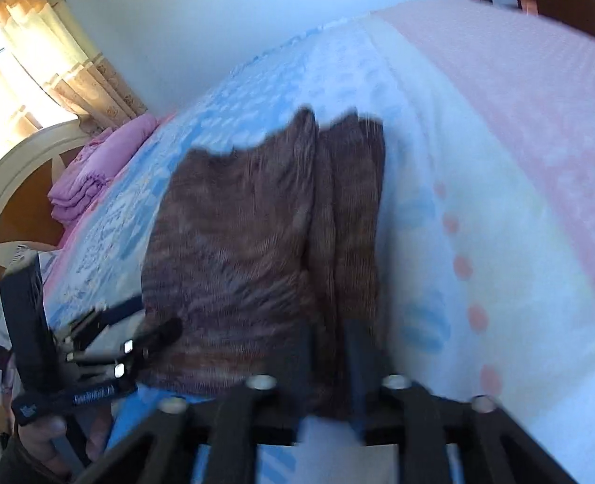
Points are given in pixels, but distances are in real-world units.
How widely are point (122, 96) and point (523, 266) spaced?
209.1 cm

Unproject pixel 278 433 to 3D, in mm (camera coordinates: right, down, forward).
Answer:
(-6, 49, 62)

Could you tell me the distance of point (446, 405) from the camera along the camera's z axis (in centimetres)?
6.4

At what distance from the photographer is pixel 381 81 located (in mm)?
338

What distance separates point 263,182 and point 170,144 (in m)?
0.61

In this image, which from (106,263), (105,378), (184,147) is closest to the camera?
(105,378)

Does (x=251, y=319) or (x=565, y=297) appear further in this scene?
(x=251, y=319)

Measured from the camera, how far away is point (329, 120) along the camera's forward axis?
323mm

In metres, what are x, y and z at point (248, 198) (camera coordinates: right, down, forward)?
(-0.041, -0.037, 0.239)

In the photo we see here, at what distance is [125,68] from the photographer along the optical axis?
154.0 centimetres

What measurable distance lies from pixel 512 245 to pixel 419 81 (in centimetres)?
26.8

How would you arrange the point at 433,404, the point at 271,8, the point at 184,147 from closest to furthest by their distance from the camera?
the point at 433,404
the point at 184,147
the point at 271,8

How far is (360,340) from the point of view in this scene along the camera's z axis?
9.6cm

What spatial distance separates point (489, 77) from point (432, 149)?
0.17 m

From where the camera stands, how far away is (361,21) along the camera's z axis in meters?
0.77

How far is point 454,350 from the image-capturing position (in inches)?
4.63

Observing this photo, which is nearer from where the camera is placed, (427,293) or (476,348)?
(476,348)

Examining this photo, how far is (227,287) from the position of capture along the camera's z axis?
18.2 centimetres

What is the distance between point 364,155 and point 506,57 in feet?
0.99

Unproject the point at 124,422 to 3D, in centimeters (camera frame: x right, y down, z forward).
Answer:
(-15.9, 15.7, 18.6)

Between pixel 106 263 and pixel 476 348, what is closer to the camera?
pixel 476 348

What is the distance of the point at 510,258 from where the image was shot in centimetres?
12.9

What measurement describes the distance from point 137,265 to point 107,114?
154.2 cm
